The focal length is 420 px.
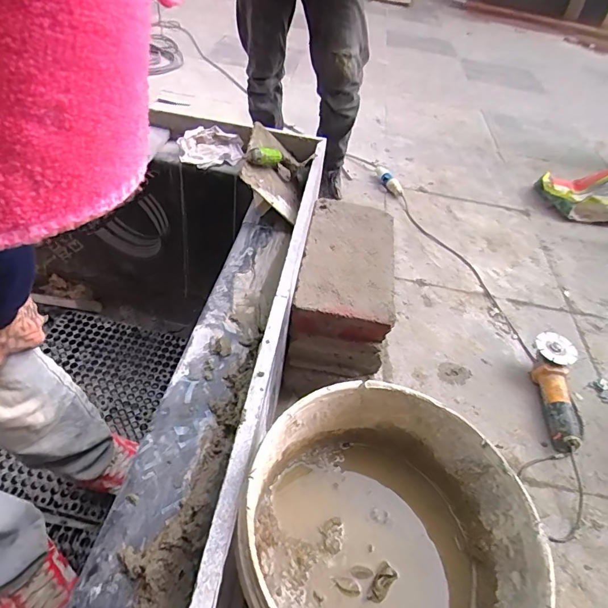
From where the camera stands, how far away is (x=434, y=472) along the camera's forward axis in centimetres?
55.6

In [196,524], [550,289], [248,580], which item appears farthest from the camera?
[550,289]

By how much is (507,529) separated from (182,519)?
14.16 inches

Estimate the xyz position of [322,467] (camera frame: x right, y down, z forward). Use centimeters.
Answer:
(2.5, 22.2, 56.6)

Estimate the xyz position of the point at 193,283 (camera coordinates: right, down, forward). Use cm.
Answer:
(-32.2, -6.1, 121.5)

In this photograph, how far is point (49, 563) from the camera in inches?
28.95

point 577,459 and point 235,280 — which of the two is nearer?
point 235,280

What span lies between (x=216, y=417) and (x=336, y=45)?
100.2 centimetres

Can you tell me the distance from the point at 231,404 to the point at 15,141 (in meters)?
0.51

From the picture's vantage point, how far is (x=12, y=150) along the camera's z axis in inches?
3.67

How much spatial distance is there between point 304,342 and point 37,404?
46.1 centimetres

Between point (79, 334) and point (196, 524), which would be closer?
point (196, 524)

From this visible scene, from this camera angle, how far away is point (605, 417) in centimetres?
107.9

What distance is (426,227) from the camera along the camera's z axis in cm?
161.9

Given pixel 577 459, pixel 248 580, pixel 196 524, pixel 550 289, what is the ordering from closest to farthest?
pixel 248 580, pixel 196 524, pixel 577 459, pixel 550 289

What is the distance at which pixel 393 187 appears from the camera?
1.68 m

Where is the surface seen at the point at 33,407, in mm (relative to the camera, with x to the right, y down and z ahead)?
(-367, 140, 564)

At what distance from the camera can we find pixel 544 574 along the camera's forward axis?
1.311 feet

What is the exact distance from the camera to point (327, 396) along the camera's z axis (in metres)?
0.51

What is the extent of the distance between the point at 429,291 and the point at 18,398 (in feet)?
3.65

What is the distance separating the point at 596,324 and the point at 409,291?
0.72 metres

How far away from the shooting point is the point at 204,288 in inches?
47.68
